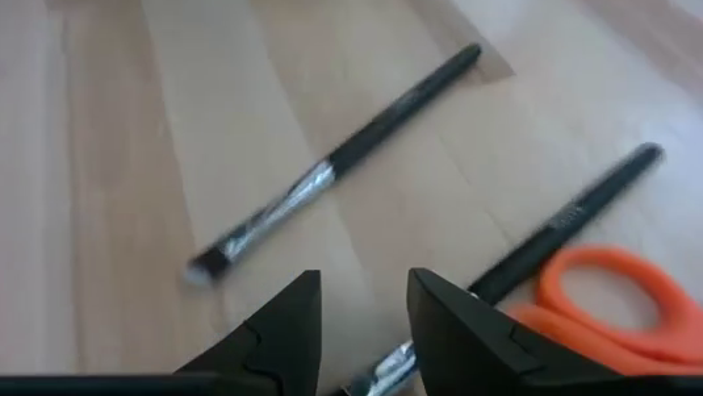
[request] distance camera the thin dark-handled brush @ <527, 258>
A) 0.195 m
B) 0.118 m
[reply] B
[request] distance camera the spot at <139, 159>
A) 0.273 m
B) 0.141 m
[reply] B
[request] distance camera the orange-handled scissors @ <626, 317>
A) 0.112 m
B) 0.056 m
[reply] A
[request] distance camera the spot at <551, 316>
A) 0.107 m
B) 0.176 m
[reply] A
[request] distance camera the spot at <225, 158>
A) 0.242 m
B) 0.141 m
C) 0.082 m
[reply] B
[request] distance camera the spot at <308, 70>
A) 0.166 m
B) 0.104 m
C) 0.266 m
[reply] A
